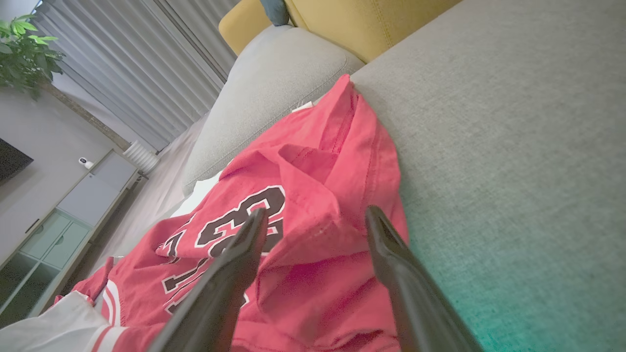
Is point [204, 26] more than 7 feet from where the picture was taken? Format: JSON
=> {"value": true}
What distance separates point [343, 192] from the camera in feet? Format: JSON
=> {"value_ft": 0.4}
Point [544, 136]: less than 0.9 feet from camera? Format: JSON
=> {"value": true}
Is point [482, 73] more in the foreground than point [55, 128]? Format: JSON
=> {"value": true}
Tell me the distance from the viewpoint to point [124, 77]. Report lengths in feet. Format: JSON
=> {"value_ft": 10.3}
If I'm looking through this camera, how far away is point [69, 51] in feet? Format: JSON
=> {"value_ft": 9.3}
